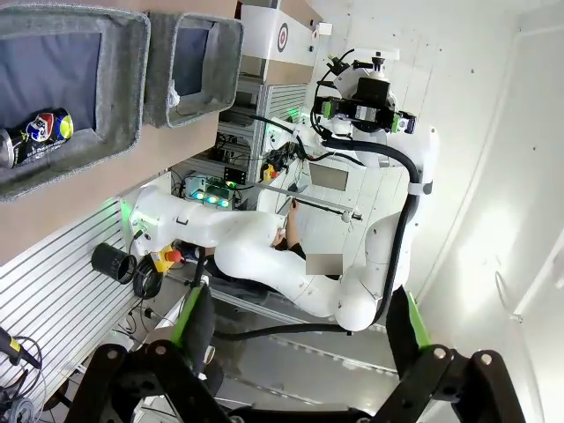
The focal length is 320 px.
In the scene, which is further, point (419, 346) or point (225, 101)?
point (225, 101)

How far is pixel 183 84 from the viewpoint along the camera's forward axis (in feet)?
2.17

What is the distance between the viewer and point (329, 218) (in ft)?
12.10

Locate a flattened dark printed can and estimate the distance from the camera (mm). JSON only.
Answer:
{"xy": [35, 136], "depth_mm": 305}

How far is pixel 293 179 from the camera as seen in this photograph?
2.54 m

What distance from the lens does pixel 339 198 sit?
142.42 inches

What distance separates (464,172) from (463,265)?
102.4cm

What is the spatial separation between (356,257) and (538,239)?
2286 mm

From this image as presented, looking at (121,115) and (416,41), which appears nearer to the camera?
(121,115)

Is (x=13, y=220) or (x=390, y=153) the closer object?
(x=13, y=220)

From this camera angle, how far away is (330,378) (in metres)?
2.74

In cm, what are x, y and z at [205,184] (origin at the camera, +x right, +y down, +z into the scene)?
(-68.7, -26.7, 269.3)

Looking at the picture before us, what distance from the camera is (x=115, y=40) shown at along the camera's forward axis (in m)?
0.41

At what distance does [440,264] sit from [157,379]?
4117mm

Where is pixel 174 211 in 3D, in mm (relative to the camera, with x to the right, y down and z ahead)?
(-301, -10, 836)

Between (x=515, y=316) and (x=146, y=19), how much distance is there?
2417 millimetres

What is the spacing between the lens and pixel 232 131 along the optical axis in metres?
1.84

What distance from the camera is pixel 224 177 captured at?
200.7 centimetres
